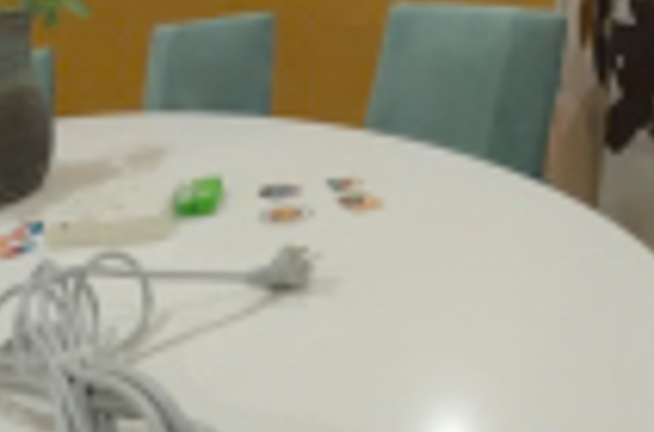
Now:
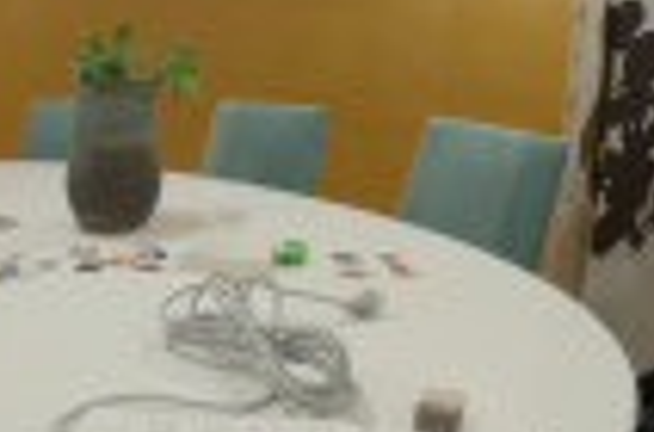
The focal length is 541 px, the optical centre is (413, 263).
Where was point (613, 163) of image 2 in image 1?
[624, 38]
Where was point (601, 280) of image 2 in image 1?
[620, 179]
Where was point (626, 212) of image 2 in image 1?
[643, 98]
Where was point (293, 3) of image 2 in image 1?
out of view
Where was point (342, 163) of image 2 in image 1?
[311, 77]
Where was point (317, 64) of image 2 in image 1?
out of view
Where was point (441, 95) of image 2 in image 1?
out of view
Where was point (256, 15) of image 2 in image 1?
out of view
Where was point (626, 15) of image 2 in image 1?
out of view
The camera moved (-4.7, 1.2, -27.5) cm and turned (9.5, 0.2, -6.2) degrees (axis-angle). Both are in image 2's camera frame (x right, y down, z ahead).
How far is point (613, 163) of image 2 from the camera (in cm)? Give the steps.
Match in image 1: (624, 38)
Lens distortion: too large to triangulate
Estimated depth ≈ 143.3 cm
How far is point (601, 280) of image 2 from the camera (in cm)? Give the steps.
Match in image 1: (620, 179)
Lens distortion: too large to triangulate
Estimated depth ≈ 153.4 cm
